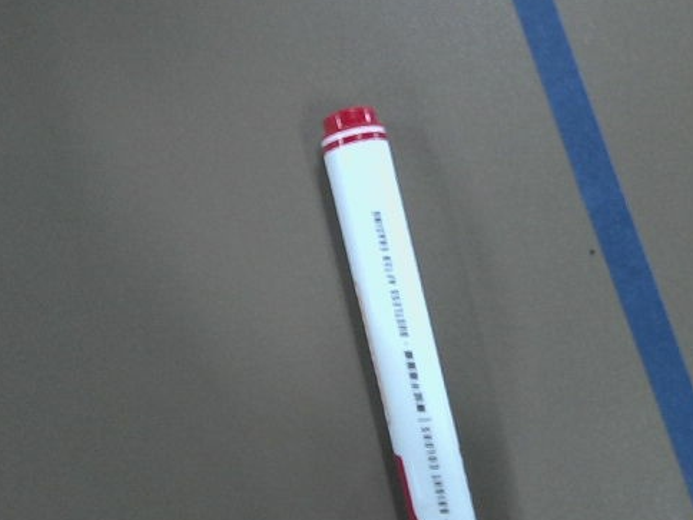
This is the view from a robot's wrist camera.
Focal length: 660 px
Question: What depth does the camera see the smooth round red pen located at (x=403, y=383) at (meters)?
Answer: 0.15 m

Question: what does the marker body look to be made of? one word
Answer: Plastic

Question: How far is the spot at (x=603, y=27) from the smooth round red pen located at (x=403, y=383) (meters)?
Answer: 0.10 m

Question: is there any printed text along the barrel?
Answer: Yes, there's small print running along it.

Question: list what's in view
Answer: white and red marker, blue stripe, grey-brown surface

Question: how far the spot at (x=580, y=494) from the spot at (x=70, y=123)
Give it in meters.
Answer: 0.16 m

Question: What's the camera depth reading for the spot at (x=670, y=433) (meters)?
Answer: 0.16 m

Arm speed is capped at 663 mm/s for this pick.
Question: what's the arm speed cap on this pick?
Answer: The arm speed cap is 663 mm/s.

